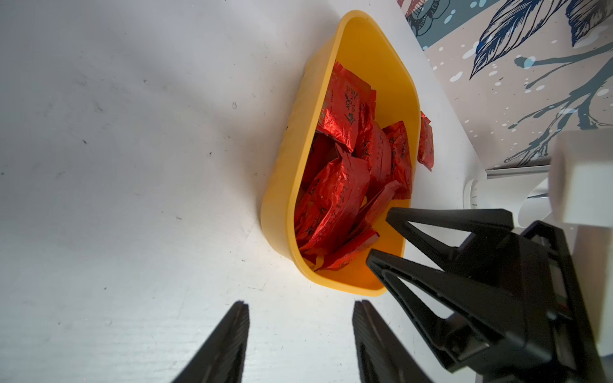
forward gap from the fingertips along the tool axis to the shallow yellow-orange plastic storage box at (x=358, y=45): 20.4 centimetres
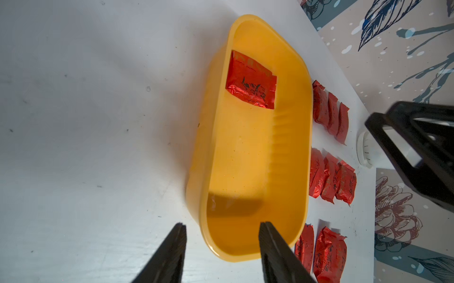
forward gap from the fingertips along the tool axis to the shallow yellow-orange plastic storage box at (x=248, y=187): 11.7 centimetres
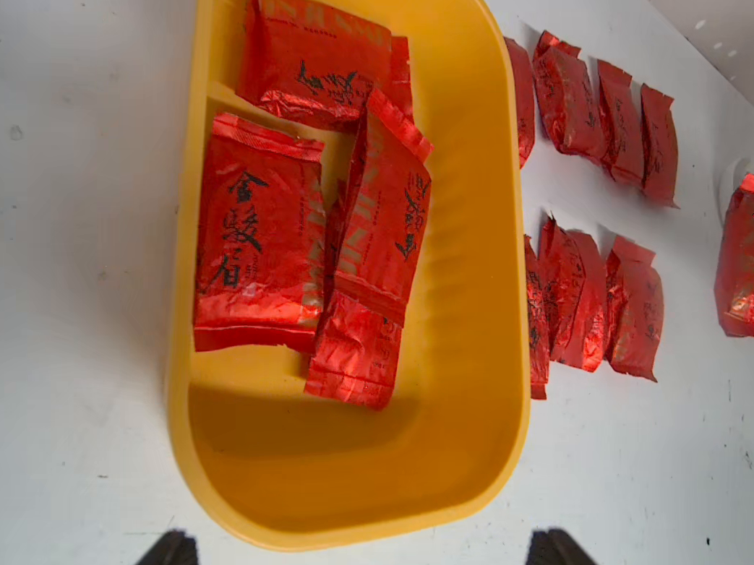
forward gap from the fingertips along the tool axis to the shallow yellow-orange plastic storage box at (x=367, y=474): 10.0 centimetres
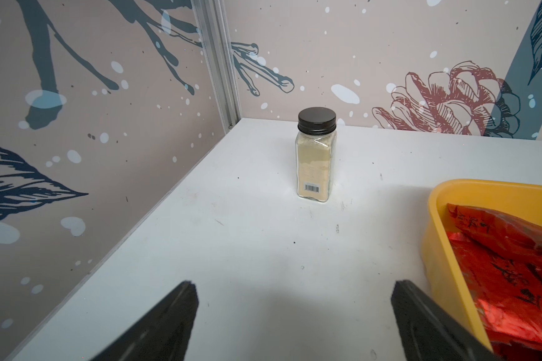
forward gap from the fingertips along the tool axis to the spice jar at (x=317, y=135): 14.9 centimetres
